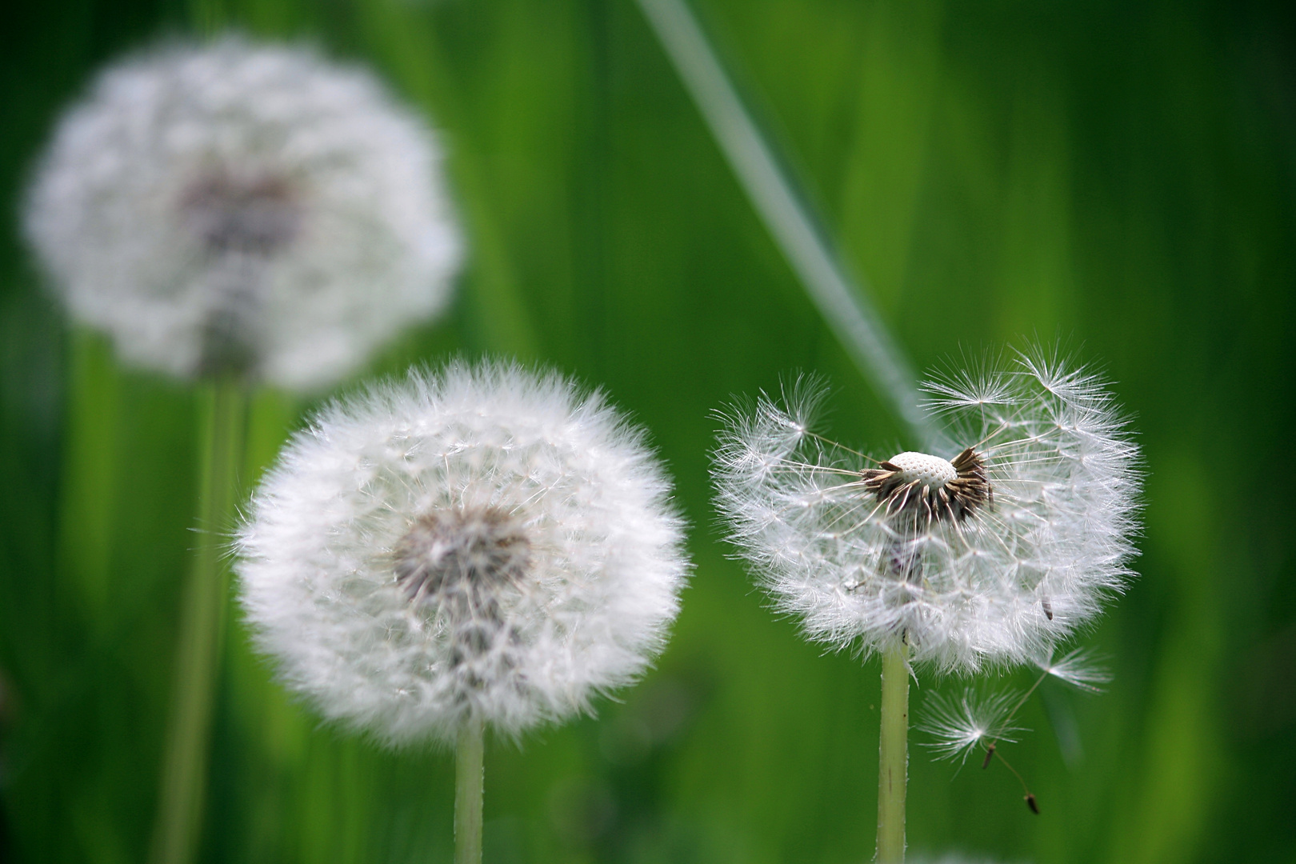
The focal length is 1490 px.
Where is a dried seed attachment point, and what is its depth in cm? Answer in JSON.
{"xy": [462, 558], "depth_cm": 14.9}
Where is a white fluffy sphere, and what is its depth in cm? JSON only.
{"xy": [463, 554], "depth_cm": 14.9}
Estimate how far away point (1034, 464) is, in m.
0.155
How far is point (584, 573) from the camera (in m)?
0.153
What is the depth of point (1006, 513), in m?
0.145
